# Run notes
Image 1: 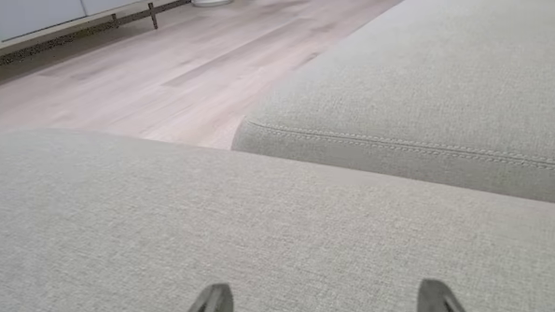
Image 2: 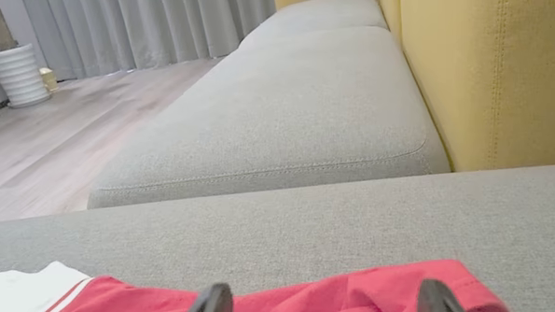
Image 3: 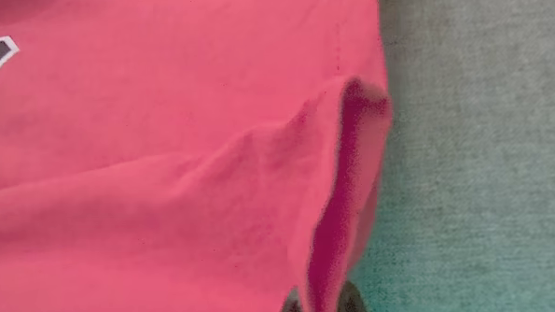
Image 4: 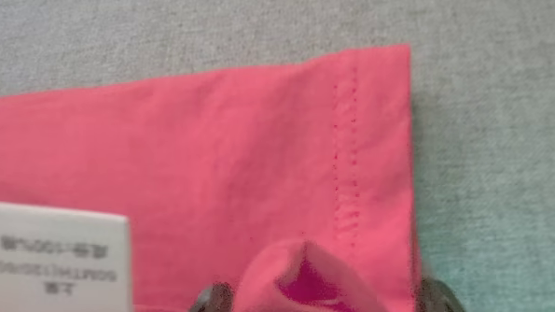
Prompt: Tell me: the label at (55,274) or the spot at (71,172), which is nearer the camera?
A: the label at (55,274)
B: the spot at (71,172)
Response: A

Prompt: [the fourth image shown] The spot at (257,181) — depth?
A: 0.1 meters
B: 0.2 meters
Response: A

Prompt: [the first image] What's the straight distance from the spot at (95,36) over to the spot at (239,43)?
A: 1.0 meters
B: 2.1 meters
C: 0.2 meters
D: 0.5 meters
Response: A

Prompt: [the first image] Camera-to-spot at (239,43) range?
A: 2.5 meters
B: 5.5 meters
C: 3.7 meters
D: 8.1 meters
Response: A

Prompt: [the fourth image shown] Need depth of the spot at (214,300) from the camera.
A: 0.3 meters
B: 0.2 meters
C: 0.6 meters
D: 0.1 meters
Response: D

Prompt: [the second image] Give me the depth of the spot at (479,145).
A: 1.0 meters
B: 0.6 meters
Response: B

